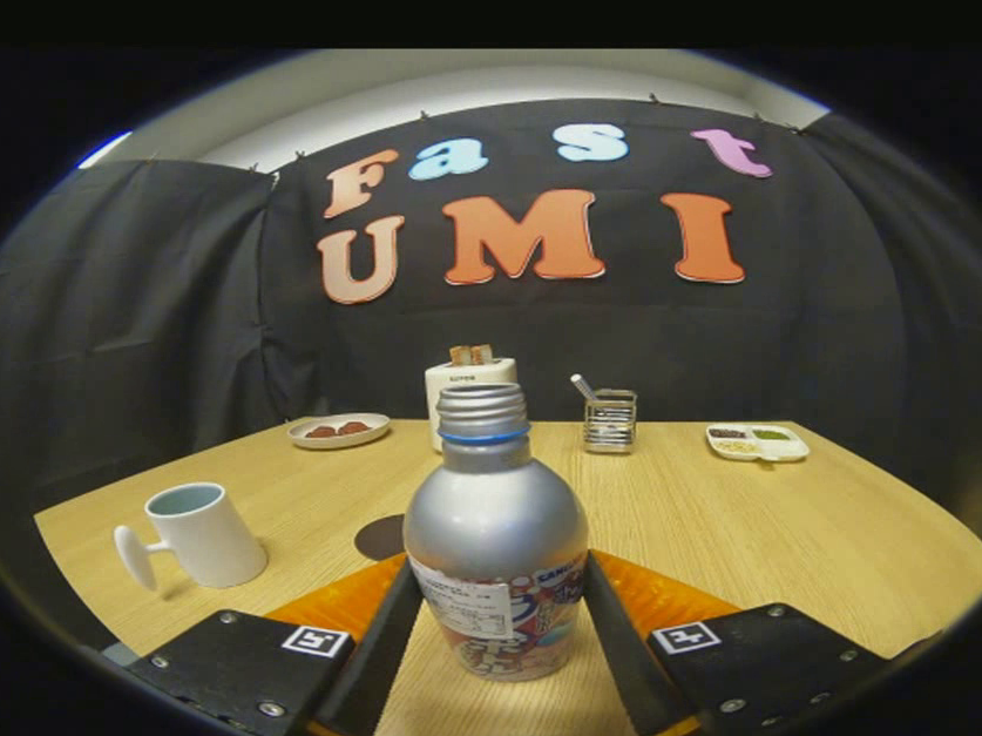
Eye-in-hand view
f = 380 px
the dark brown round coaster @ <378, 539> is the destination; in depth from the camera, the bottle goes farther
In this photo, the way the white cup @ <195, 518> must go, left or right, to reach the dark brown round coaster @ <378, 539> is right.
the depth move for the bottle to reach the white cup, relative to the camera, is farther
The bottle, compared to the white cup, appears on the right side in the image.
